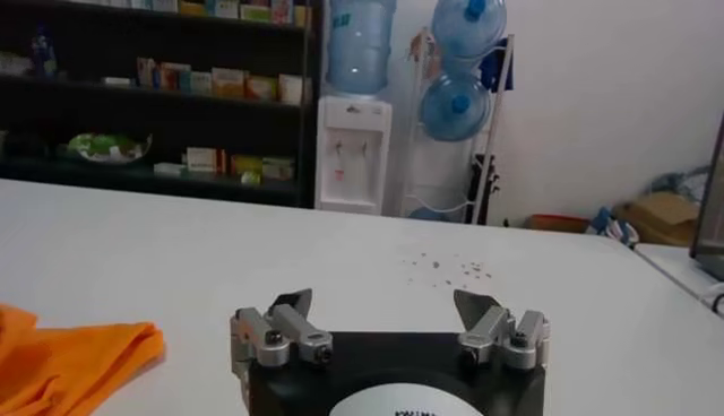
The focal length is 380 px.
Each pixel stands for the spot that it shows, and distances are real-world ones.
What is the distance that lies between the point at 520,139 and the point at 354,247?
1.569m

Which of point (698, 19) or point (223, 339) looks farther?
point (698, 19)

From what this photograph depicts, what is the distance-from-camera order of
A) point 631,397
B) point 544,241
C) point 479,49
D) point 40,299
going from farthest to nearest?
point 479,49
point 544,241
point 40,299
point 631,397

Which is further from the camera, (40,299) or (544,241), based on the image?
(544,241)

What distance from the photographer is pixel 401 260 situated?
0.511 metres

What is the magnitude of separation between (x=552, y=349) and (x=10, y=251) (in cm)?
62.4

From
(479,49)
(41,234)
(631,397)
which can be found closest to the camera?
(631,397)

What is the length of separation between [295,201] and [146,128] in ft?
2.852

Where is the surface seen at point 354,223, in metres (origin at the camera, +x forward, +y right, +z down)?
(0.607, -0.019, 0.018)

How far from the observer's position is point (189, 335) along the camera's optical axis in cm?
34.6

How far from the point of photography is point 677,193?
1.807 m

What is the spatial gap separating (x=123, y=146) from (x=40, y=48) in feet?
1.595

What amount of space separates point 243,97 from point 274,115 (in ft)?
0.565

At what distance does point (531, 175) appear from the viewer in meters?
1.901

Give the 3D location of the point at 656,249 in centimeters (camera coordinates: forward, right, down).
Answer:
(60.5, 47.3, 6.1)

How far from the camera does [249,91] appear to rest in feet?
5.559

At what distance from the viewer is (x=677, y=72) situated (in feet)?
5.615

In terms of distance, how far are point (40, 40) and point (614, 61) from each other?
2.510 metres

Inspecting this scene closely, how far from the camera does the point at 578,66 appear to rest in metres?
1.709

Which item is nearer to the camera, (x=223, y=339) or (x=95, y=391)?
(x=95, y=391)

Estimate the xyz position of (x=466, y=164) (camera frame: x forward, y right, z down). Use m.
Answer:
(1.879, 0.503, -0.239)

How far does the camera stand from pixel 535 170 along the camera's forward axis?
1.888m

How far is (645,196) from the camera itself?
191.3 cm
